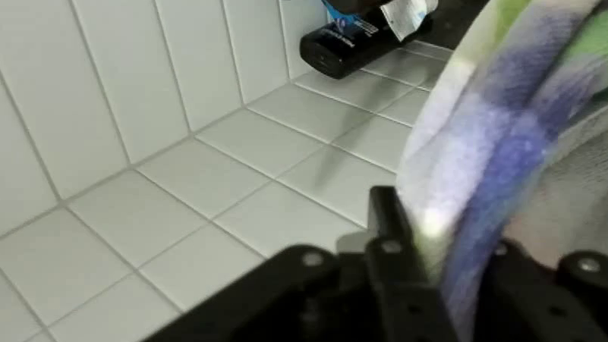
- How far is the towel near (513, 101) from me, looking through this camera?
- 13.2 centimeters
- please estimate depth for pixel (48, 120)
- 49.4 centimeters
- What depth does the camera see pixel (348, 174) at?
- 53.3 centimeters
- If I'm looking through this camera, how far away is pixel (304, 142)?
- 58.8 centimeters
